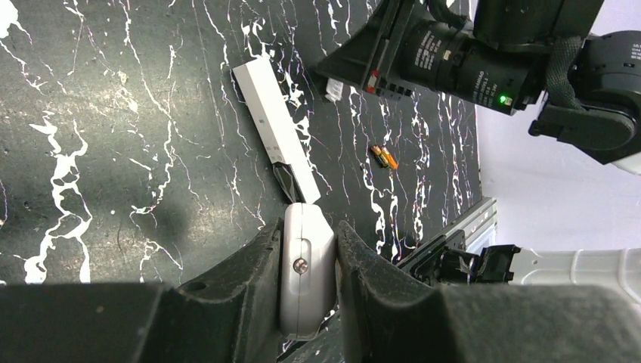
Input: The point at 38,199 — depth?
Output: approx. 213 mm
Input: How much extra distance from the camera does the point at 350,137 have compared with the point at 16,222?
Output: approx. 217 mm
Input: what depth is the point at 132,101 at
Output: approx. 249 mm
